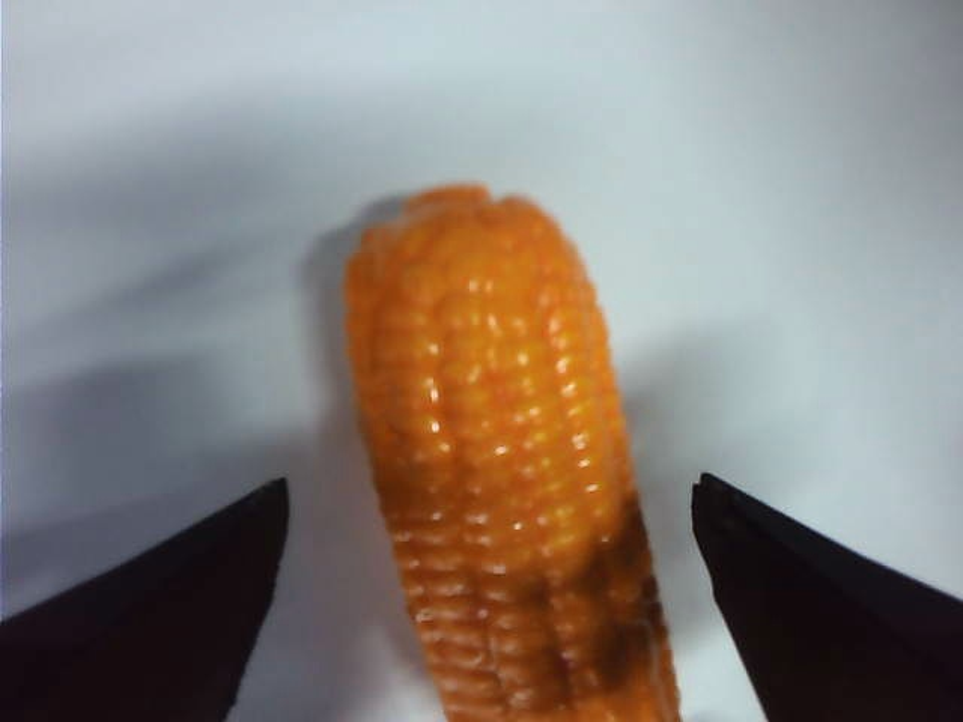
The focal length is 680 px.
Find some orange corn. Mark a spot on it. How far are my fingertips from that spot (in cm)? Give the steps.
Where the fingertips would meet: at (492, 500), depth ≈ 13.3 cm
Orange corn: at (495, 498), depth ≈ 11.8 cm
Ahead = object depth - fingertip depth = 11.8 - 13.3 = -1.5 cm
Right of the fingertips ≈ 0.0 cm
Down from the fingertips ≈ -0.3 cm
Distance = √(ahead² + right² + down²) = √((-1.5)² + 0.0² + (-0.3)²) = 1.5 cm
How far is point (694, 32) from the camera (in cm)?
19.7
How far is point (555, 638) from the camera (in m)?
0.12
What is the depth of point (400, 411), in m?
0.12
